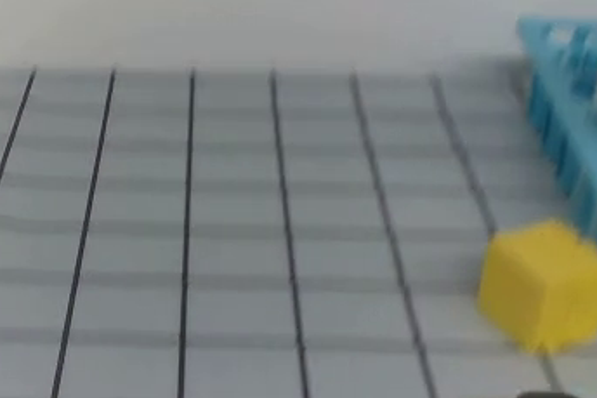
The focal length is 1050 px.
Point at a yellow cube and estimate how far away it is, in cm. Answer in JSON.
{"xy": [547, 280], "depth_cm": 41.2}
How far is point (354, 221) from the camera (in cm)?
51.6
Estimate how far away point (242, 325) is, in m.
0.448
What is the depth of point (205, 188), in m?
0.545
